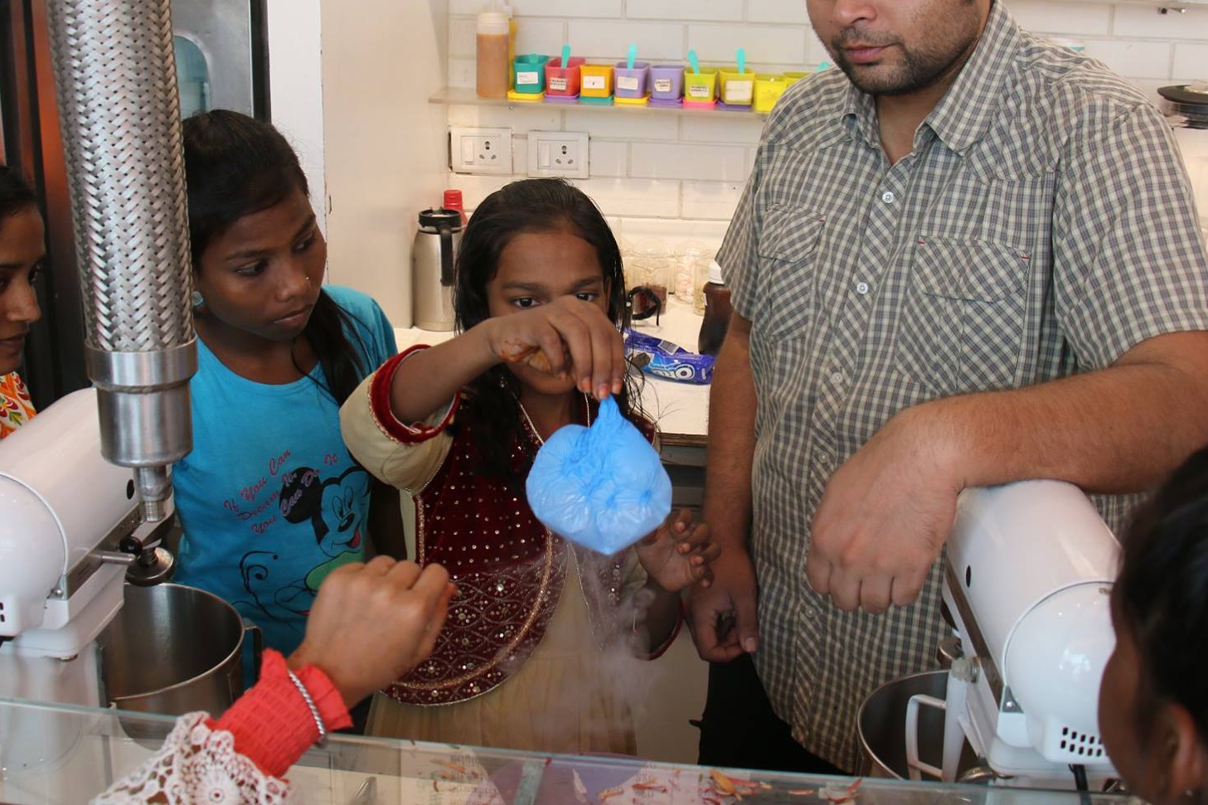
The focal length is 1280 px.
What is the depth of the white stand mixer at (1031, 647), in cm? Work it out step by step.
Edge pixels: (1035, 480), (1024, 776)
True span ≈ 22.2 cm
Span in pixels = √((1035 - 1024)² + (776 - 480)²) = 296 px
Distance = focal length · true span / span in pixels = 1280 · 22.2 / 296 = 96.0 cm
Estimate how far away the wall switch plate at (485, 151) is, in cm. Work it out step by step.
Edge pixels: (449, 151), (512, 151)
True span ≈ 18.2 cm
Span in pixels = 512 - 449 = 63 px
Distance = focal length · true span / span in pixels = 1280 · 18.2 / 63 = 369.8 cm
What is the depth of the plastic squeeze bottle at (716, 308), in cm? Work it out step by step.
Edge pixels: (716, 261), (707, 355)
True span ≈ 22.9 cm
Span in pixels = √((716 - 707)² + (355 - 261)²) = 94 px
Distance = focal length · true span / span in pixels = 1280 · 22.9 / 94 = 311.8 cm
